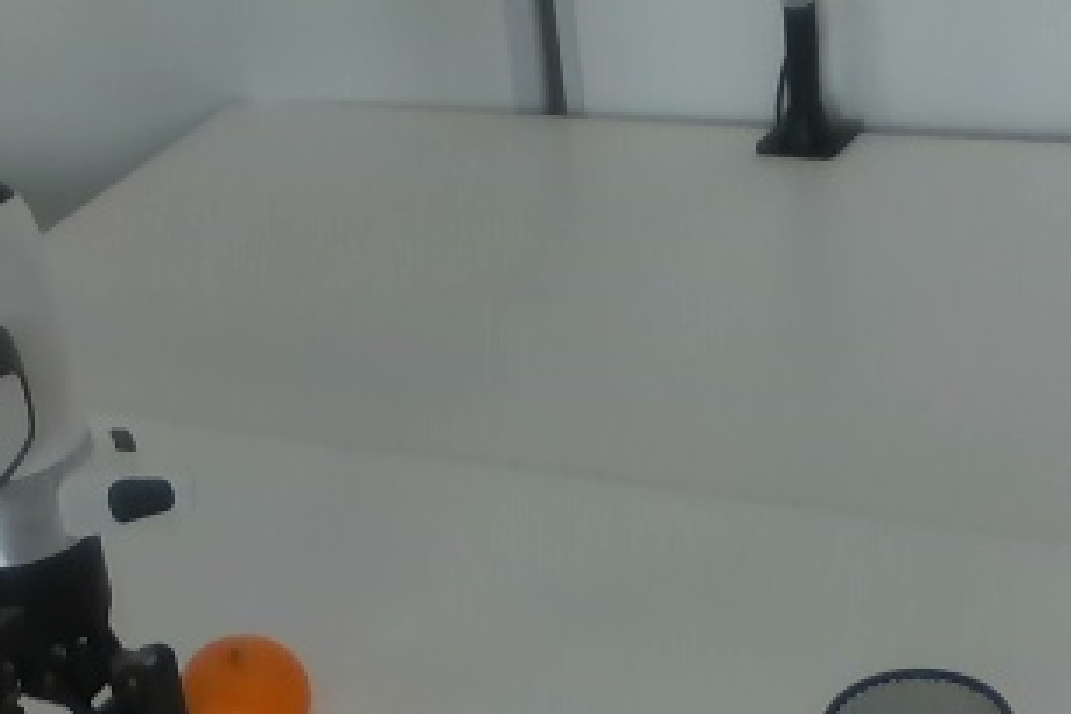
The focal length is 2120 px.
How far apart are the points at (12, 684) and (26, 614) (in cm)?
7.5
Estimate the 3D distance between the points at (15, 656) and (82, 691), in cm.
3.9
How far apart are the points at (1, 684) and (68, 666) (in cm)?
4.7
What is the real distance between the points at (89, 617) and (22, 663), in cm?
5.7
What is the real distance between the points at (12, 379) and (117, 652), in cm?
18.8
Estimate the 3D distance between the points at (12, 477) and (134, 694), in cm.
13.6
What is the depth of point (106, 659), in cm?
107.0
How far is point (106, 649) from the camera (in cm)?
107.5
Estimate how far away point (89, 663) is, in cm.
106.8
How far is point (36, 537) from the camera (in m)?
1.010
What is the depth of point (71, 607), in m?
1.046
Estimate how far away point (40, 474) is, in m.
0.995
